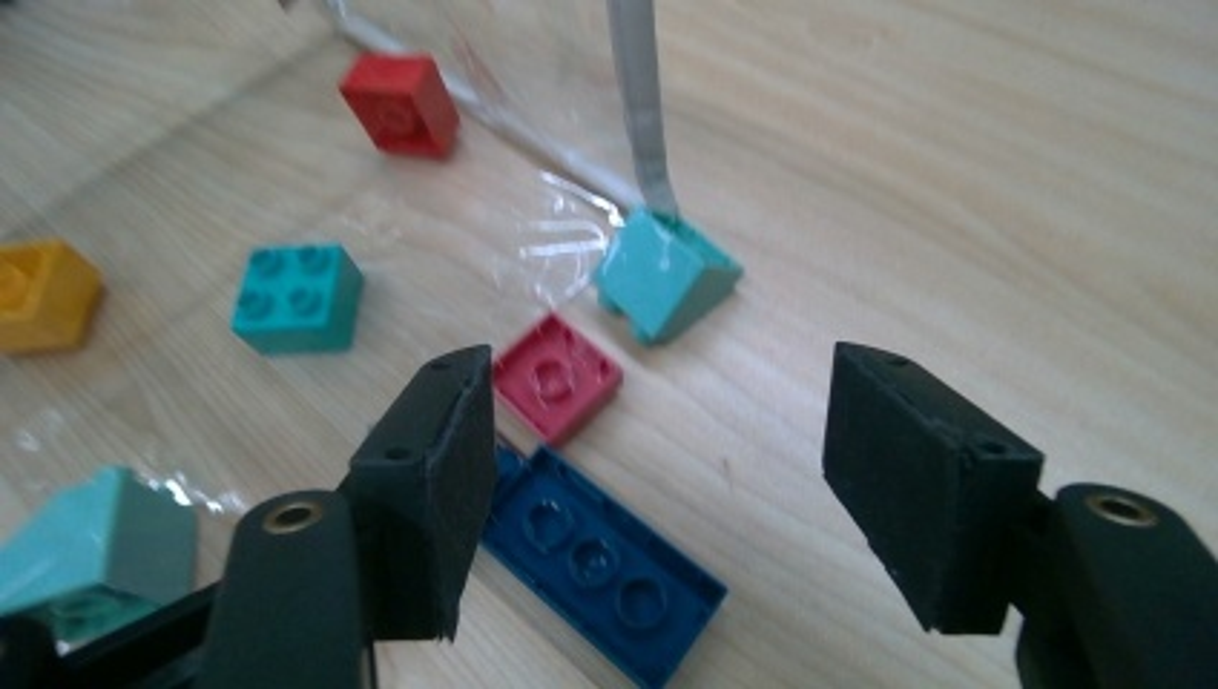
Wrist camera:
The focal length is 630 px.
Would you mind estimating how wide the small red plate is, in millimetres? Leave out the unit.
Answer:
33
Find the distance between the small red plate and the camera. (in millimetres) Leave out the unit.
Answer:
192
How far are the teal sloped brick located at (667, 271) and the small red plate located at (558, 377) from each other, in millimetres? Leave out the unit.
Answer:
46
